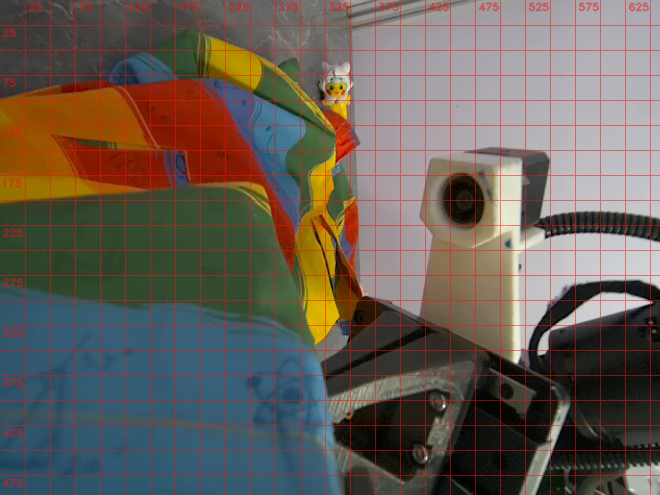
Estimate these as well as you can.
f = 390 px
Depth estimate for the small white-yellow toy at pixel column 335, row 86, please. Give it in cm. 56 cm.
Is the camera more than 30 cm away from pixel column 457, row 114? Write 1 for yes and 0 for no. 1
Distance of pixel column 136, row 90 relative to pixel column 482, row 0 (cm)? 72 cm.
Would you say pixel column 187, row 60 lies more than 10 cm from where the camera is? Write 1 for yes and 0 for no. 1
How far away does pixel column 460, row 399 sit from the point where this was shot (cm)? 14 cm.
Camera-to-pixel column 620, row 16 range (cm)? 67 cm.
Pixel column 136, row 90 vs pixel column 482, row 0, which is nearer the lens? Pixel column 136, row 90.
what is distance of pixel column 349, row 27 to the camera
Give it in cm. 75 cm.
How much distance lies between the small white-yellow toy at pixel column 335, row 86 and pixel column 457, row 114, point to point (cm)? 30 cm.
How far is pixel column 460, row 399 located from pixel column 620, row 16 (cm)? 79 cm.
